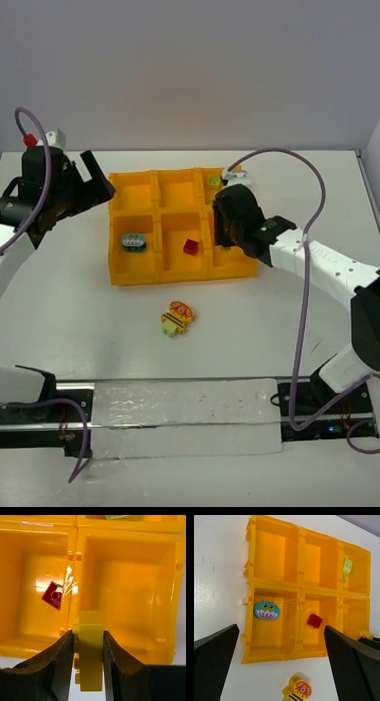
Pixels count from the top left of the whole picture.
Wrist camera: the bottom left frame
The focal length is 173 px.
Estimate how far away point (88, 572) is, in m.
0.228
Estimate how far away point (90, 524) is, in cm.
19.2
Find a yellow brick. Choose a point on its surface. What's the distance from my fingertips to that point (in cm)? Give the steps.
Where the fingertips would meet: at (88, 635), depth ≈ 14.9 cm
Yellow brick: at (91, 649), depth ≈ 13.3 cm
Forward = object depth − fingertip depth = 13.3 − 14.9 = -1.6 cm
Right of the fingertips ≈ 0.3 cm
Down from the fingertips ≈ 0.9 cm
Straight-line distance = √(forward² + right² + down²) = √((-1.6)² + 0.3² + 0.9²) = 1.9 cm
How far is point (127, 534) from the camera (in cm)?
18.8
